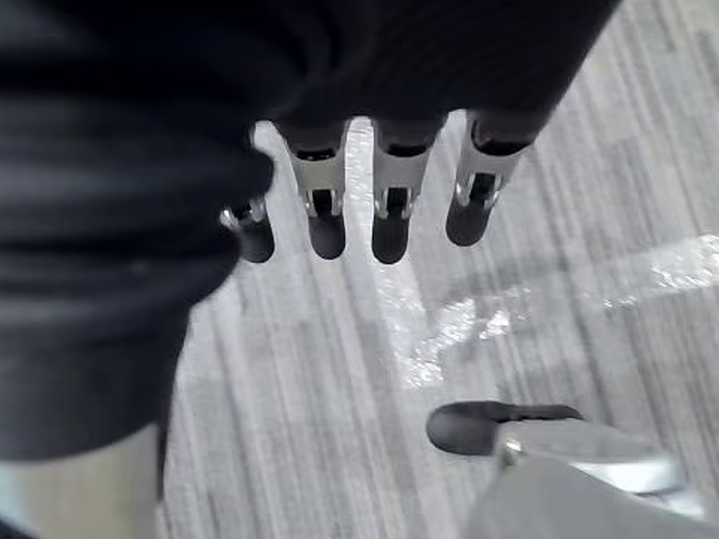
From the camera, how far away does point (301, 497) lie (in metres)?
0.66

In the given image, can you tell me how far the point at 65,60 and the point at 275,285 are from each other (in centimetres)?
65.3

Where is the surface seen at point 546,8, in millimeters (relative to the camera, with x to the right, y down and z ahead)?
(27, -38, 76)

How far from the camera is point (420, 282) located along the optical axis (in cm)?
62.6

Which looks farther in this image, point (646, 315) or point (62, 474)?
point (646, 315)

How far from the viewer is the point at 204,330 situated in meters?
0.72

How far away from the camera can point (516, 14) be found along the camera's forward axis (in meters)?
0.08

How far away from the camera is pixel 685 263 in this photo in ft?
1.82

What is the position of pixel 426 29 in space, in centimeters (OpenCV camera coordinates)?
(1.0, -3.5, 7.5)

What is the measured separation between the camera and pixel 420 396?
24.34 inches

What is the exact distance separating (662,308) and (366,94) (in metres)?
0.58

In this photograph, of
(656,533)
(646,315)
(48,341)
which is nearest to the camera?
(48,341)

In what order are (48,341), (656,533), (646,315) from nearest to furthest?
(48,341) → (656,533) → (646,315)

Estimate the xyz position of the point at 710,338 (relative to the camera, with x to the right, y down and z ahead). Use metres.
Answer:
(0.387, 0.078, 0.542)

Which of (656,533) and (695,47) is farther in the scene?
(695,47)

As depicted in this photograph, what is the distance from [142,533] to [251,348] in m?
0.65

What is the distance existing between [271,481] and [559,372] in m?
0.43

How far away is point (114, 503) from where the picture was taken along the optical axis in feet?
0.20

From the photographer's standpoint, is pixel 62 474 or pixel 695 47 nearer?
pixel 62 474

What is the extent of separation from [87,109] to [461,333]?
1.926 feet

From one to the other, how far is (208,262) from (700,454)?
65.2 cm

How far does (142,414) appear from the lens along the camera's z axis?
0.06m

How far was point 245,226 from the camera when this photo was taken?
16.2 centimetres
